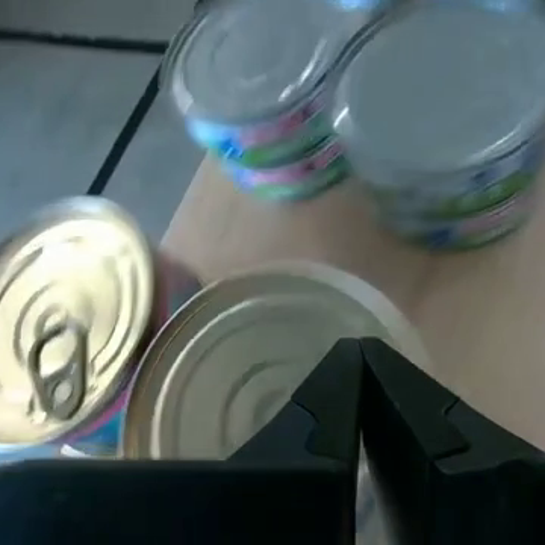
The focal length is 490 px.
Current distance from fingertips to the silver-lidded tins at x=459, y=84?
Answer: 107 mm.
find the forward offset of the gold-lidded tins at x=58, y=327 from the fingertips along the tool axis
Answer: 47 mm.
What lateral correction lines the TCP up with the gold-lidded tins at x=58, y=327?
Answer: Left by 95 mm.
